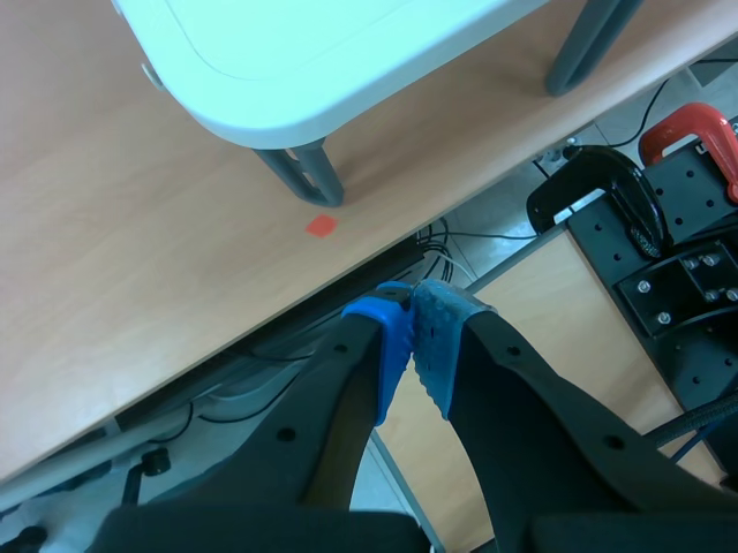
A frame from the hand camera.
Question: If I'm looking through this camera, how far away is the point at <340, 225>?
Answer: around 43.2 cm

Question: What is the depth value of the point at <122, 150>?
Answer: around 45.8 cm

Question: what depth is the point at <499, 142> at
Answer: around 42.2 cm

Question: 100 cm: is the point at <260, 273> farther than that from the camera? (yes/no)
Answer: no

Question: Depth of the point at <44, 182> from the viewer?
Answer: around 46.2 cm

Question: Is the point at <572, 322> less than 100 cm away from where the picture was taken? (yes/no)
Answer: yes

